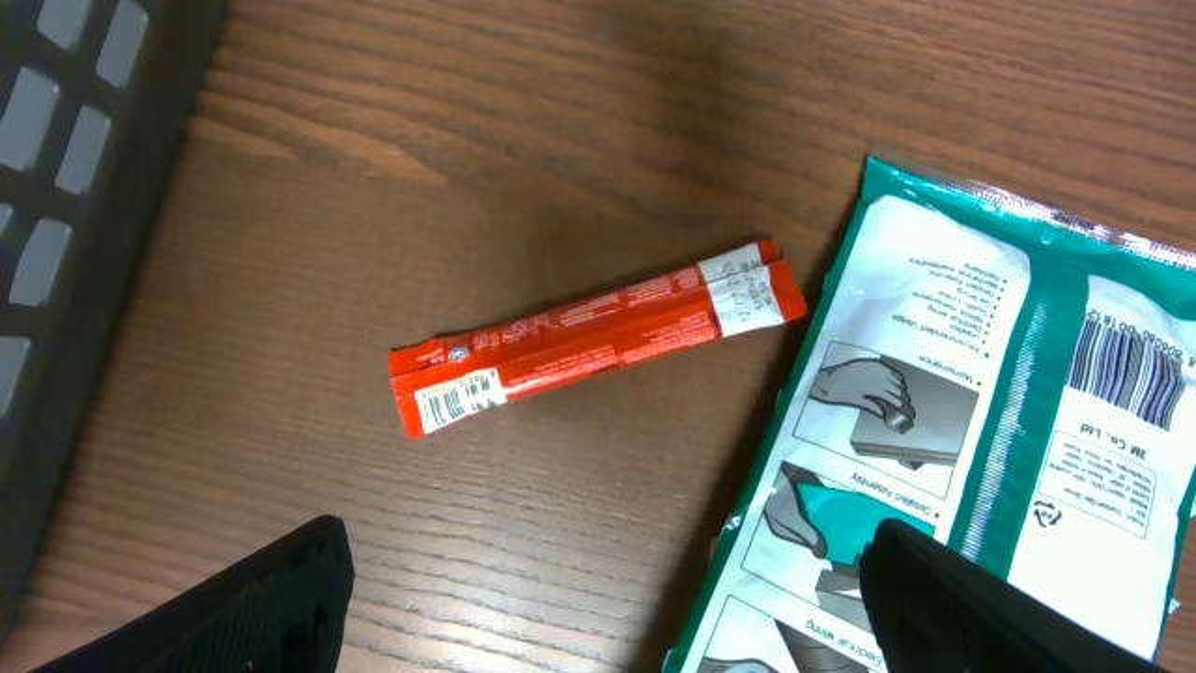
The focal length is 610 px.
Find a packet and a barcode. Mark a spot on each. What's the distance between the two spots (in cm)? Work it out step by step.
Packet: at (483, 367), depth ≈ 22.5 cm
Barcode: at (1127, 367), depth ≈ 20.2 cm
Offset in the image plane ≈ 22.1 cm
Depth offset = 22.5 − 20.2 = 2.3 cm
Straight-line distance = √(offset in the image plane² + depth offset²) = √(22.1² + 2.3²) = 22.2 cm
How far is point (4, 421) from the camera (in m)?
0.18
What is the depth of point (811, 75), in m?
0.25
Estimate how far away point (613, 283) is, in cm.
23.8
